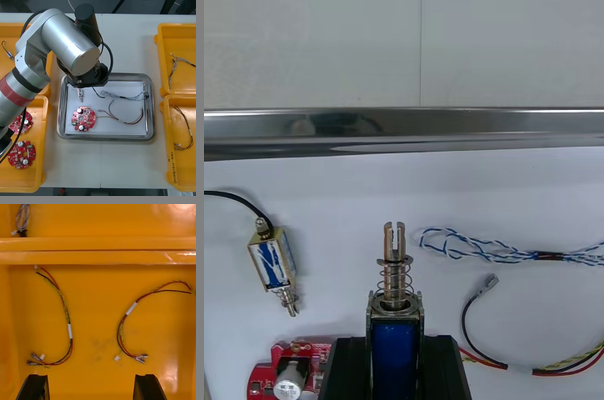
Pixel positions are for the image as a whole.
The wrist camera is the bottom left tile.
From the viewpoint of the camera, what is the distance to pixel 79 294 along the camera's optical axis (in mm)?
300

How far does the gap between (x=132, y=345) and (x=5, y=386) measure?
20.6 cm

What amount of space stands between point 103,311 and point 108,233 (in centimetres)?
12.1

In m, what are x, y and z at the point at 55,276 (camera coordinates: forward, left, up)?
(0.291, 0.065, 0.039)

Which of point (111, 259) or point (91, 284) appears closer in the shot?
point (111, 259)

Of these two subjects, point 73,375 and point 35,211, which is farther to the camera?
point 73,375

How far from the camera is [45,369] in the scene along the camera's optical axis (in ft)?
1.09

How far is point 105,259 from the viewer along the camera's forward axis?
0.22m

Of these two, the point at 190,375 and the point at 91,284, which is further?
the point at 190,375

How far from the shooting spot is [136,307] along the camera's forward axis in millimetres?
309

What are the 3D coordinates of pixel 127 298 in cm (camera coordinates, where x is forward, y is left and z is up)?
(30.5, -4.6, 0.5)

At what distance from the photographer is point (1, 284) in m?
0.27

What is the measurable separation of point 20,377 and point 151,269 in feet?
0.93

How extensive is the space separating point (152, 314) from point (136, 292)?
4.7 cm

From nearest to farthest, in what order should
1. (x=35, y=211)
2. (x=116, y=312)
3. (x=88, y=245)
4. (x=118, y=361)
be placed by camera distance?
(x=88, y=245), (x=35, y=211), (x=116, y=312), (x=118, y=361)

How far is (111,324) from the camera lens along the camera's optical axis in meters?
0.32

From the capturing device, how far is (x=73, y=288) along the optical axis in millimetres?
297

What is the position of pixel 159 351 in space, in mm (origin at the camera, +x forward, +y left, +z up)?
(331, -104, -82)

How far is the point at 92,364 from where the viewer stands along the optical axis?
1.091 feet

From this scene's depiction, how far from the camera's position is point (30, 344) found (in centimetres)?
31.9

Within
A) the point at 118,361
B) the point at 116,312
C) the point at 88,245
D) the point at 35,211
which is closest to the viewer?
the point at 88,245

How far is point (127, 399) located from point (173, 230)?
0.968 ft

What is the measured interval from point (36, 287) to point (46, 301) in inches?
1.04
